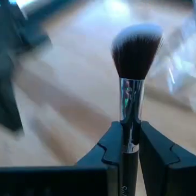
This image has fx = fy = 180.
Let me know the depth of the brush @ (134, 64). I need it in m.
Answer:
0.092
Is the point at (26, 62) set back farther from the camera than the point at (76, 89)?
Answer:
yes
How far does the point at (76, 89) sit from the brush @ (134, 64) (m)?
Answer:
0.212
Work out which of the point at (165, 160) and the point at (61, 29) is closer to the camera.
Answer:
point at (165, 160)
